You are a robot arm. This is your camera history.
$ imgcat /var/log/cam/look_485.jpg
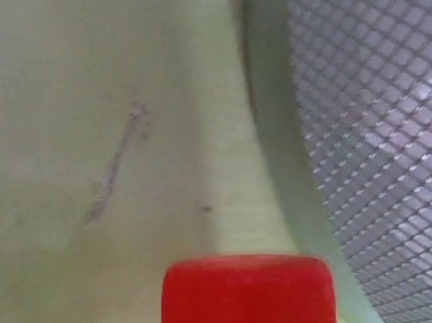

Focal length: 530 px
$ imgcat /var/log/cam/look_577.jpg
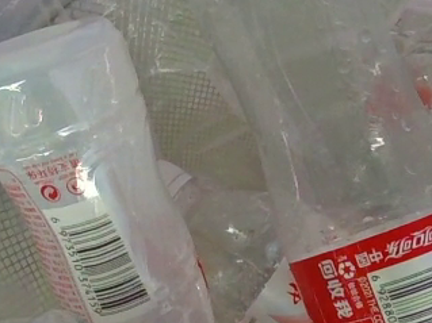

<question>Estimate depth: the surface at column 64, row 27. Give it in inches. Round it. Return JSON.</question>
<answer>{"value_in": 6}</answer>
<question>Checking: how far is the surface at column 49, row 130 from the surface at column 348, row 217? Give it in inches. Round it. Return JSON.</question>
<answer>{"value_in": 4}</answer>
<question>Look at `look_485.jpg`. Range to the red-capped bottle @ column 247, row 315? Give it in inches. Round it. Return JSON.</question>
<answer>{"value_in": 3}</answer>
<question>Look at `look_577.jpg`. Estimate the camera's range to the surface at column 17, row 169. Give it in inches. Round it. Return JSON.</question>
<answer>{"value_in": 6}</answer>
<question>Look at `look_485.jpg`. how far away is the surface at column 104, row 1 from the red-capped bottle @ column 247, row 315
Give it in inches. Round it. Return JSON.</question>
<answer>{"value_in": 3}</answer>
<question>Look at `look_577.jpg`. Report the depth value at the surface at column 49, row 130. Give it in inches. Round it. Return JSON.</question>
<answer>{"value_in": 6}</answer>
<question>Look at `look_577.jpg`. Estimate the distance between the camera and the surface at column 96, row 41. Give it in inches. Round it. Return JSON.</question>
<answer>{"value_in": 6}</answer>
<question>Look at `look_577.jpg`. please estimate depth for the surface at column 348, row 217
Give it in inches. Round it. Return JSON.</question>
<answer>{"value_in": 6}</answer>
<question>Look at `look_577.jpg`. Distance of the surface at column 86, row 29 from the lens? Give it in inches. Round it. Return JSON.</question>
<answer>{"value_in": 6}</answer>
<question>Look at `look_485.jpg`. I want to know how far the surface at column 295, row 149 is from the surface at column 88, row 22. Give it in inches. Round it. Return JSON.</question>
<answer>{"value_in": 2}</answer>
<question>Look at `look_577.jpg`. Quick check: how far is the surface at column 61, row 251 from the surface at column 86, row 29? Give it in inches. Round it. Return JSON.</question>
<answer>{"value_in": 3}</answer>
